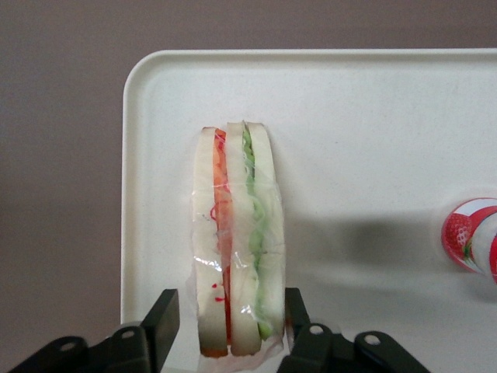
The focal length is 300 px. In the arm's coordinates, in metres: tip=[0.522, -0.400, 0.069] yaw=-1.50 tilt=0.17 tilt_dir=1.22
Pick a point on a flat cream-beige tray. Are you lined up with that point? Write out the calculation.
Flat cream-beige tray: at (372, 140)
Where the gripper would land: (228, 287)
Error right in the image: about 0.088 m
Error up in the image: about 0.082 m
Image right, in the arm's axes = (cos(yaw), sin(yaw)) = (cos(-1.50), sin(-1.50)) = (0.071, -0.997)
Image up, in the arm's axes = (-sin(yaw), cos(yaw)) = (0.997, 0.071)
Move = error right * image right + error up * image up = 0.088 * (0.071, -0.997) + 0.082 * (0.997, 0.071) = (0.088, -0.082) m
New position = tip + move = (0.522, -0.400) + (0.088, -0.082) = (0.610, -0.482) m
Length of the move = sqrt(0.088^2 + (-0.082)^2) = 0.120 m
Lined up (within 0.02 m)? 0.120 >= 0.02, so no
